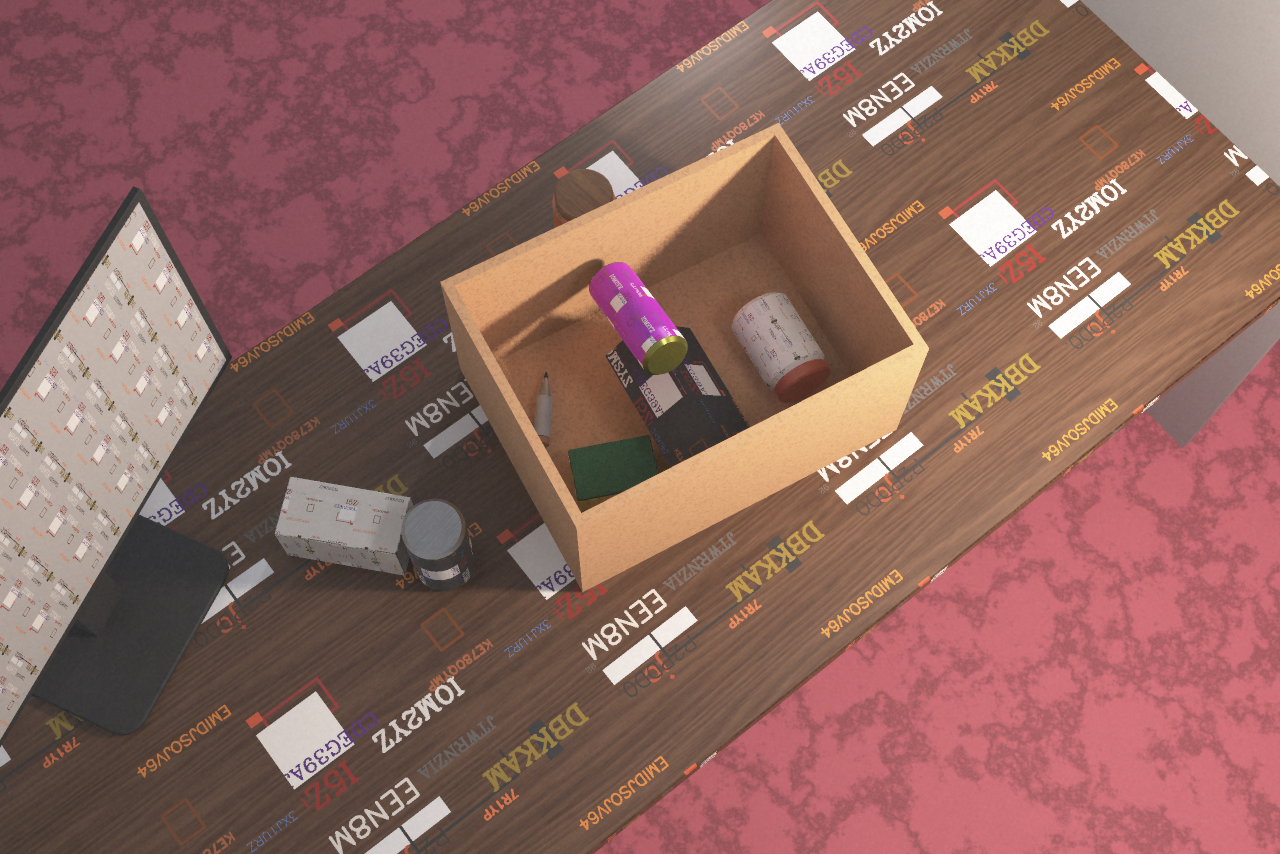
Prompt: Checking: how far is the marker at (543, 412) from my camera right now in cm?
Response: That's 184 cm.

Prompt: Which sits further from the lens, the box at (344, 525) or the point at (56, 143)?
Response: I'd go with the point at (56, 143).

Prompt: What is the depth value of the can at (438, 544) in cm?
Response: The can at (438, 544) sits about 167 cm away.

